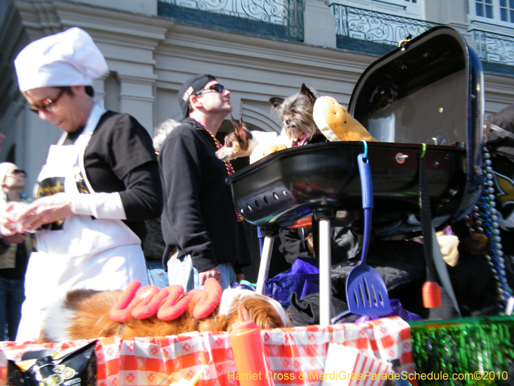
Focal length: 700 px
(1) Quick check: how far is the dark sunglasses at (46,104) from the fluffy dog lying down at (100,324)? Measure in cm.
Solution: 85.6 centimetres or so.
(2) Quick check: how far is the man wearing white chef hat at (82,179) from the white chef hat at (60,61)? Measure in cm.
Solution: 38.3 centimetres or so.
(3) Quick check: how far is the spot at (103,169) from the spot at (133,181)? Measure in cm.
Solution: 11.4 centimetres or so.
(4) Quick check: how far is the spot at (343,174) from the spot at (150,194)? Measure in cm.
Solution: 68.4 centimetres or so.
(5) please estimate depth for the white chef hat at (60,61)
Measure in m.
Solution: Close to 2.227 metres.
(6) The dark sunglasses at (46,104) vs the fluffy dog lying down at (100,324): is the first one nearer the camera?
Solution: No
